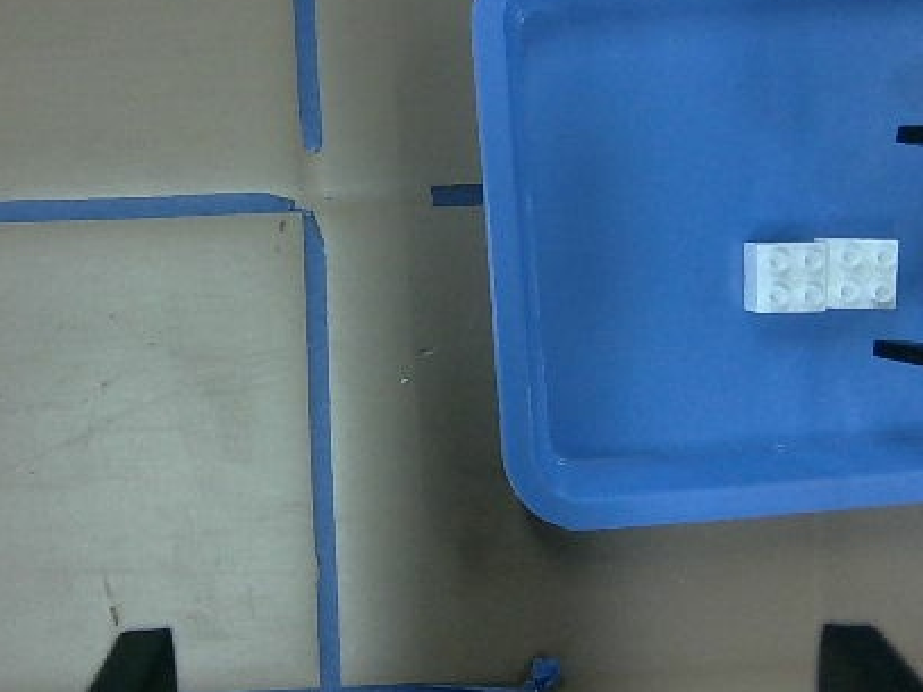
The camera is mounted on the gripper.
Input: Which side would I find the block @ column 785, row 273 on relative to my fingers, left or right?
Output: From what I can see, right.
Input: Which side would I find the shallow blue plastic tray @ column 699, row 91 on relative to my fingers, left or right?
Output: From what I can see, right.
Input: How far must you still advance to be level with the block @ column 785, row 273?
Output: 32.9 cm from the fingertips.
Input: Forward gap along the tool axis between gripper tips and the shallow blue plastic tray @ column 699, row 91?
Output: 35.3 cm ahead.
